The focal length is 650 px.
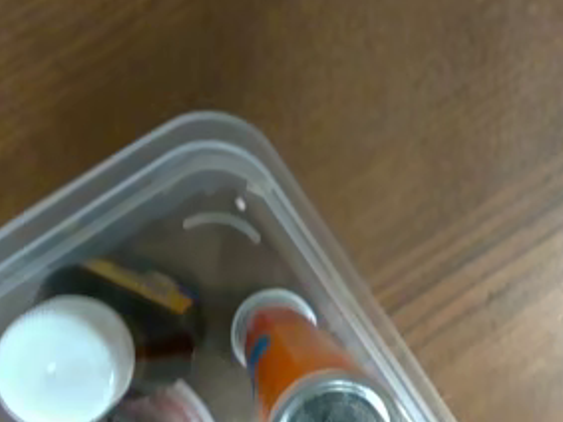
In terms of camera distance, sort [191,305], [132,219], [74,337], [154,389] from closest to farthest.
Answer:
[74,337] < [154,389] < [191,305] < [132,219]

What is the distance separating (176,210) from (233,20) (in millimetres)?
80

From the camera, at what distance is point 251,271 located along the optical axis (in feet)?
0.870

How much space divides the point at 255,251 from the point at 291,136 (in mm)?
49

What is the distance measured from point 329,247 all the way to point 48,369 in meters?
0.142

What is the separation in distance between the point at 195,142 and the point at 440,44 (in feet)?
0.352

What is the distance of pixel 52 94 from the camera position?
0.264 m

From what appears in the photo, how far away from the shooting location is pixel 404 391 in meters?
0.267

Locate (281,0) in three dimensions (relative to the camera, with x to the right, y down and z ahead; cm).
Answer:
(0.0, -8.4, 26.7)

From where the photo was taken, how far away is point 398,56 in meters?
0.268

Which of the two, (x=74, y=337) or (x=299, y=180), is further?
(x=299, y=180)

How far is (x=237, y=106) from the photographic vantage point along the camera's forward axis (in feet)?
0.872

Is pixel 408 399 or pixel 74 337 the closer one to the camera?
pixel 74 337

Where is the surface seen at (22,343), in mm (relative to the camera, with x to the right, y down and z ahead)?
(-59, 30, 146)

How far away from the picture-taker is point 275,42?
267 mm

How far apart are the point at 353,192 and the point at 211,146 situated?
0.060 metres

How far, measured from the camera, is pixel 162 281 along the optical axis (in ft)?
0.797

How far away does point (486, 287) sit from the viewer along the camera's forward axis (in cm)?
26.8

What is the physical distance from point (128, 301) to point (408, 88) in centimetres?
14.7

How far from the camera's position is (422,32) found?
268mm

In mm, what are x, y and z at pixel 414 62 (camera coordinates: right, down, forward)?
(54, -60, 268)

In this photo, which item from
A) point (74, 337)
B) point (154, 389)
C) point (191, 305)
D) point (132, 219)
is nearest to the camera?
point (74, 337)

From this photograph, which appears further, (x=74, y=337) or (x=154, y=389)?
(x=154, y=389)
